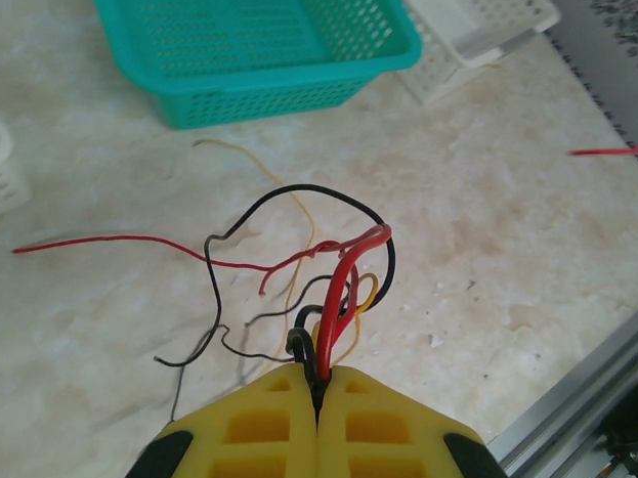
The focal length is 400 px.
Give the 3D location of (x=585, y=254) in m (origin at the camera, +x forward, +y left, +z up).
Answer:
(0.487, -0.323, -0.019)

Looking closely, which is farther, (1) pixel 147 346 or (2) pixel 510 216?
(2) pixel 510 216

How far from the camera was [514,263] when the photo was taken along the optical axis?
448 millimetres

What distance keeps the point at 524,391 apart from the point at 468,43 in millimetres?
453

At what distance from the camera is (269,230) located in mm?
372

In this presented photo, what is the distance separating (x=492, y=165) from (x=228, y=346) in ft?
1.23

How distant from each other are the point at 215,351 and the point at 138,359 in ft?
0.19

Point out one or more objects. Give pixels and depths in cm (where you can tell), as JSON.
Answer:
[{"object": "teal basket", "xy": [302, 91]}, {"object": "table", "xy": [485, 228], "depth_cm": 45.3}]

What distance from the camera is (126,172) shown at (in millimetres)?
350

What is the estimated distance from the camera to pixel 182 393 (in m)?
0.30

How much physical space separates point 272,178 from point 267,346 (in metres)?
0.16

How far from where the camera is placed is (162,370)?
11.99 inches

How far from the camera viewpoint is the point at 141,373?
299 millimetres

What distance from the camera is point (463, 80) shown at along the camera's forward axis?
0.50 metres

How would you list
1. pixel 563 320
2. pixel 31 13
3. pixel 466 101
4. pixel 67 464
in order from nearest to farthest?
pixel 67 464 < pixel 31 13 < pixel 563 320 < pixel 466 101

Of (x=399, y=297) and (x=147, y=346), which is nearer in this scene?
(x=147, y=346)

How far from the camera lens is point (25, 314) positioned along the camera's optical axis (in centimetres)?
28.9

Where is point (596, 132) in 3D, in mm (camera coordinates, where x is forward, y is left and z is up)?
(583, -402, 154)
